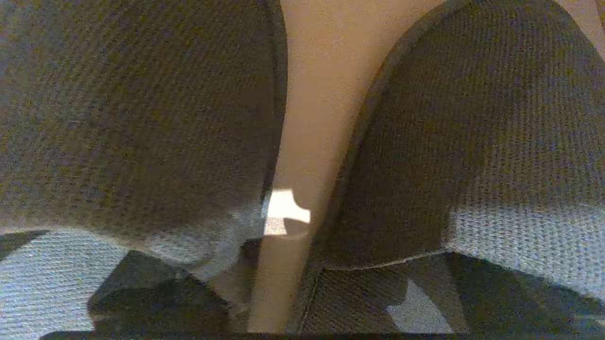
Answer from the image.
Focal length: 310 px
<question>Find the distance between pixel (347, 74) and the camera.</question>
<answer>around 123 mm</answer>
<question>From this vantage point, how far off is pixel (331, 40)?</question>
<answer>around 120 mm</answer>
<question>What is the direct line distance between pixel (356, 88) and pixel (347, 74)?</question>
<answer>around 7 mm</answer>
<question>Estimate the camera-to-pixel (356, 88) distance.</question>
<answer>around 124 mm</answer>
